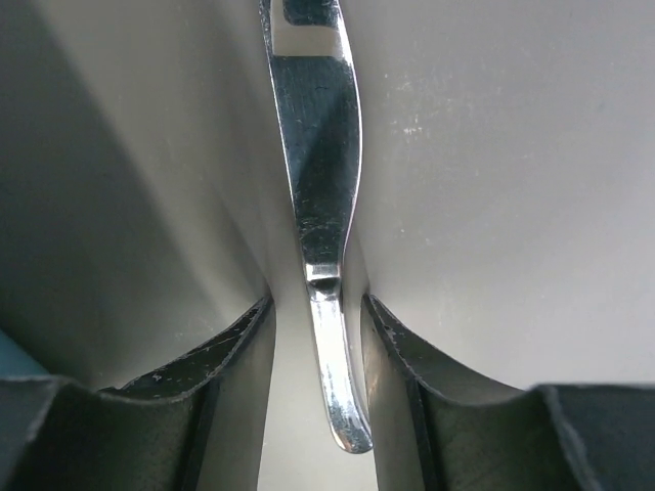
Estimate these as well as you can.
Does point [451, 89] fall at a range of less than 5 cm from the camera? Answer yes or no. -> No.
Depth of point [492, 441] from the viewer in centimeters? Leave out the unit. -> 4.2
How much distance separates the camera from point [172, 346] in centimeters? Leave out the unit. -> 16.1
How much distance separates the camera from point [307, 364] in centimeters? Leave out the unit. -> 17.0
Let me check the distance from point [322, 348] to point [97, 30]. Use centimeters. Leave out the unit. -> 12.7
